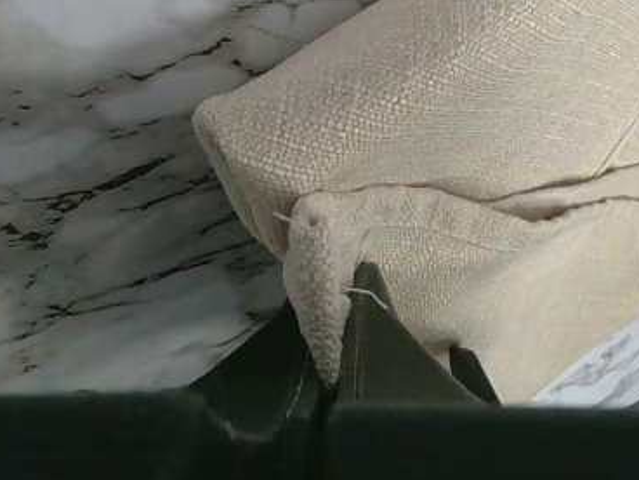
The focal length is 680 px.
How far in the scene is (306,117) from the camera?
11.3 centimetres

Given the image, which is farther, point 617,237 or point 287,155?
point 617,237

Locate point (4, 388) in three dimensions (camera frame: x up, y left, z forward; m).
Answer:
(-0.028, 0.060, 0.138)

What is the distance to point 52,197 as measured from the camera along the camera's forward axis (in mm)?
114

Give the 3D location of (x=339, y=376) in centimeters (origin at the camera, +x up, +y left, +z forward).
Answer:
(-1.7, -0.3, 8.5)

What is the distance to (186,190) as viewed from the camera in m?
0.128

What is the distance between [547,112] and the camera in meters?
0.163

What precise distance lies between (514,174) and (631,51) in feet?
0.142

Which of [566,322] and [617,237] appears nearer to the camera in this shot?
[617,237]

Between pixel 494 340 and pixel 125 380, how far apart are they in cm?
12.3

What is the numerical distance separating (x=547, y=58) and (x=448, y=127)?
28 millimetres

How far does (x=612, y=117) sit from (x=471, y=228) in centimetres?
5.7

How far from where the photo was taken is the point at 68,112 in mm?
105

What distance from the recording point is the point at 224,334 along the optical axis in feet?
0.541

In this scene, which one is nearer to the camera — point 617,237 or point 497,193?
point 497,193

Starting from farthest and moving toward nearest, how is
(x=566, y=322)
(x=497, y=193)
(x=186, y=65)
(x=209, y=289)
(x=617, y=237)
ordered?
(x=566, y=322) > (x=617, y=237) > (x=497, y=193) > (x=209, y=289) > (x=186, y=65)

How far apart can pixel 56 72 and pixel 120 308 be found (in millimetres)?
56

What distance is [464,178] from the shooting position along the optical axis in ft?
0.534

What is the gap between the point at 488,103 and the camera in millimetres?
141

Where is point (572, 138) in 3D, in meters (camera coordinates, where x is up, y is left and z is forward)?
(0.028, -0.069, 0.179)

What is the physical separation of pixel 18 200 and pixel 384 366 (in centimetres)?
6.4

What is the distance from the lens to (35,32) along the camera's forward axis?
0.094m

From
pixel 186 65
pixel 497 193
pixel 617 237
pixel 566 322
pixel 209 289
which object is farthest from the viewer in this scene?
pixel 566 322
